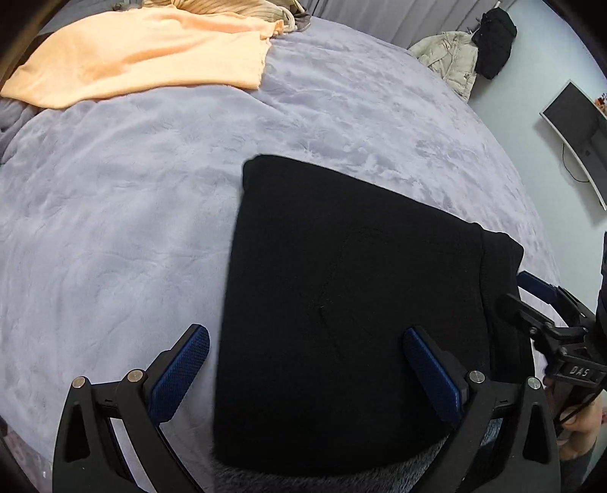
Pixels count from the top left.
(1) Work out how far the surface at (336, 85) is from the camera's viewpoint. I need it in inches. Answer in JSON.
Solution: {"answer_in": 12.1}
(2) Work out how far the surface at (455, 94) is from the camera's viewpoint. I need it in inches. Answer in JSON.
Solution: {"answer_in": 28.0}
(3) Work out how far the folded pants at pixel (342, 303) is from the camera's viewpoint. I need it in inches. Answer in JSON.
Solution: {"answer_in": 4.8}
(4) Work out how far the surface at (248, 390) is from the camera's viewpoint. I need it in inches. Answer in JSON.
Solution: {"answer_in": 4.0}
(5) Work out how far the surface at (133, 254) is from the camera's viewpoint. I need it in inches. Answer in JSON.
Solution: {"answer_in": 4.9}
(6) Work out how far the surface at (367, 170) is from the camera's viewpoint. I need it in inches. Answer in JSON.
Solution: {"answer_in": 8.9}
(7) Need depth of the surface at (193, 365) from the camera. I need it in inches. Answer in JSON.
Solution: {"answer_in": 3.6}
